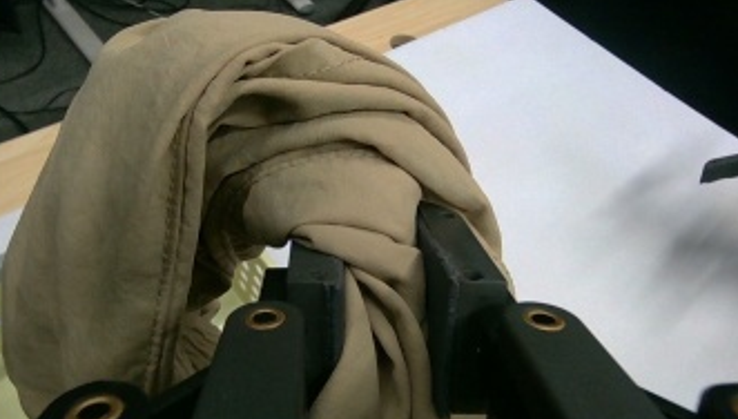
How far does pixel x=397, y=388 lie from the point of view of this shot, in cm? 8.6 cm
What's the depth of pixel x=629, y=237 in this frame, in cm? 53.2 cm
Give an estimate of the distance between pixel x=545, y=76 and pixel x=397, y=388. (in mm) 657 mm
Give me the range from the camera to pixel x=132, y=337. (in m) 0.093 m
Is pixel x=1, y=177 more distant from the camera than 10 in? yep
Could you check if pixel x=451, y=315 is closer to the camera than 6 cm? nope
